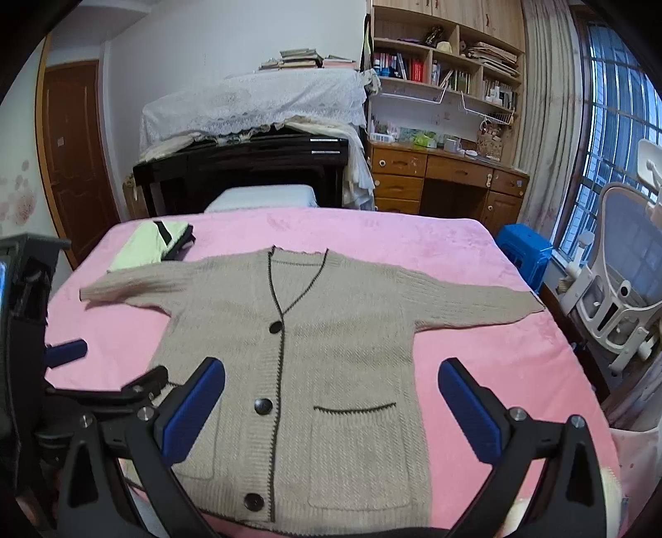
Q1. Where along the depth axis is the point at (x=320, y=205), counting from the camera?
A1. approx. 159 cm

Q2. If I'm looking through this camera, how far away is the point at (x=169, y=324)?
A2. approx. 49 cm

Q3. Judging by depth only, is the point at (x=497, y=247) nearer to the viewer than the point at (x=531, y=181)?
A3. yes

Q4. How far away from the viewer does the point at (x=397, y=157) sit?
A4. approx. 136 cm

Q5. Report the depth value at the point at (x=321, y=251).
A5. approx. 72 cm

